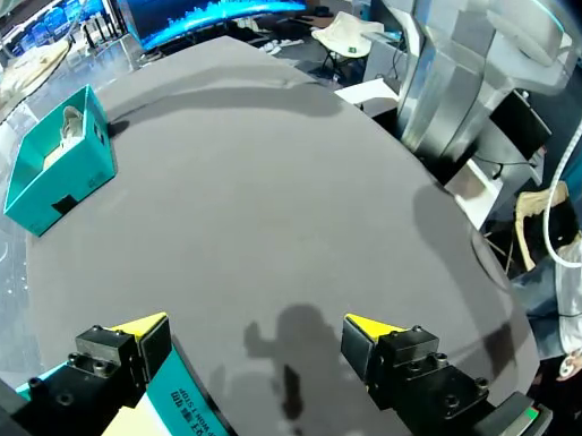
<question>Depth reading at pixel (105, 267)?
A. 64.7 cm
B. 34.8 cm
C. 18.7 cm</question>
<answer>B</answer>
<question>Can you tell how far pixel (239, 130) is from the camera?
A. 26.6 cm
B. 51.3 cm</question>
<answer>B</answer>
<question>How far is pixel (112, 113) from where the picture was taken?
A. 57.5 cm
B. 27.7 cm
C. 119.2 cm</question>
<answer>A</answer>
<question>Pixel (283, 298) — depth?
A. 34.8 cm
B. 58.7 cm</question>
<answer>A</answer>
